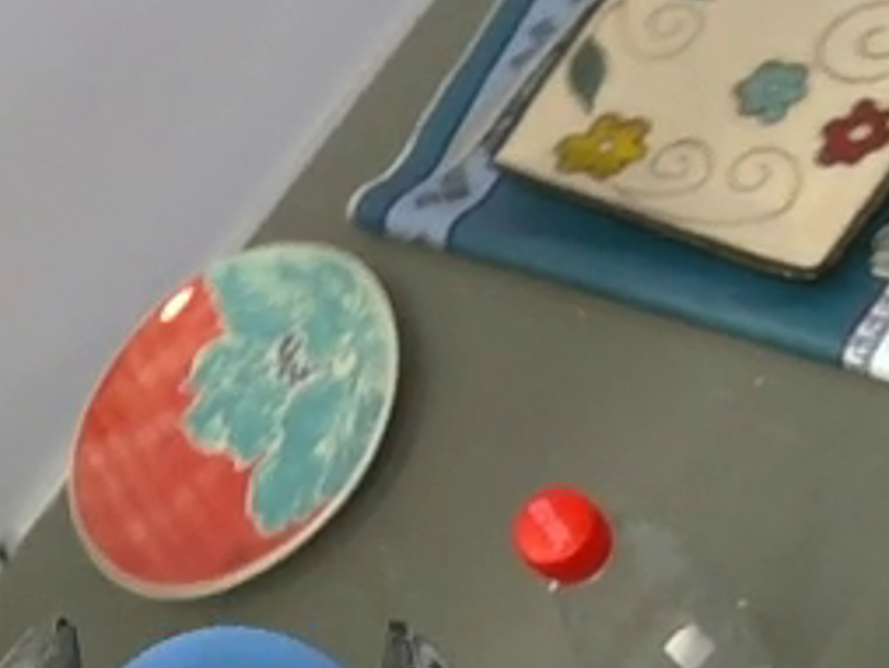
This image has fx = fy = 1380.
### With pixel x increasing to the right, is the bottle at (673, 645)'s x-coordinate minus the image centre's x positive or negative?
Positive.

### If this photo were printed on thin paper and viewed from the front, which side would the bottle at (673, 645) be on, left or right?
Right.

